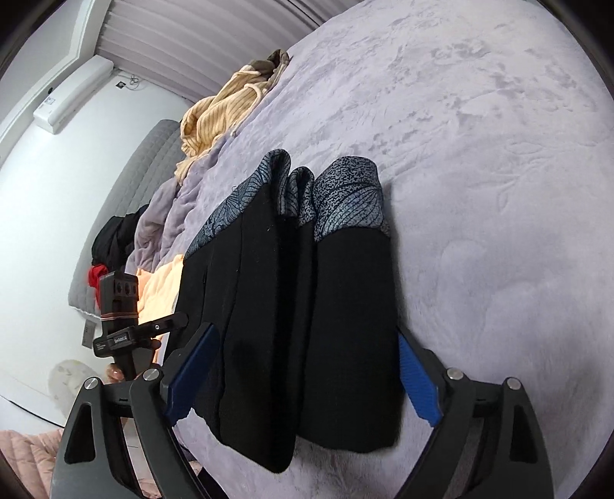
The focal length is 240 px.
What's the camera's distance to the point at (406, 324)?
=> Looks like 109 mm.
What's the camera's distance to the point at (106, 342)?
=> Looks like 219 mm.
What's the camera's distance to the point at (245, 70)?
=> Looks like 719 mm.
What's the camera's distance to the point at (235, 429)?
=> Looks like 101 mm.
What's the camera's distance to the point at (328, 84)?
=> Looks like 309 mm.
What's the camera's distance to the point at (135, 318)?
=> Looks like 290 mm.
